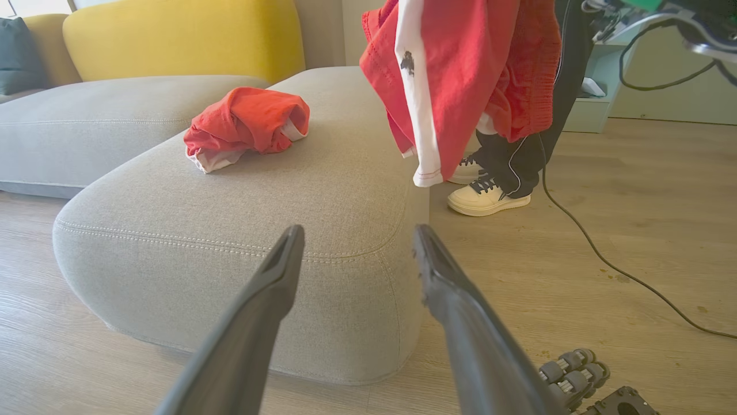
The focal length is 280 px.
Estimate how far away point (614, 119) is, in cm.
162.9
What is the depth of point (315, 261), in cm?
31.5
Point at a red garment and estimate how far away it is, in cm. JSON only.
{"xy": [474, 48], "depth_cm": 18.1}
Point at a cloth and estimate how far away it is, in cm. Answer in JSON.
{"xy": [257, 120], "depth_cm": 37.0}
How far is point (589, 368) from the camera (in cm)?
33.1
